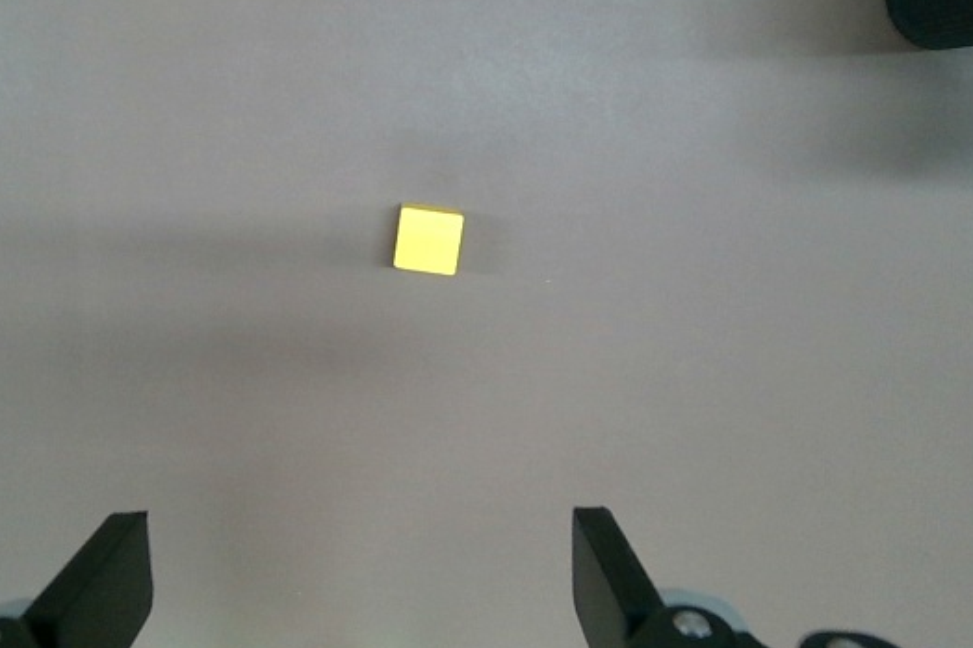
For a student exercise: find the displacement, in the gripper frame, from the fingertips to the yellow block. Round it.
right: 0.03 meters, then up: 0.03 meters, then forward: 0.42 meters

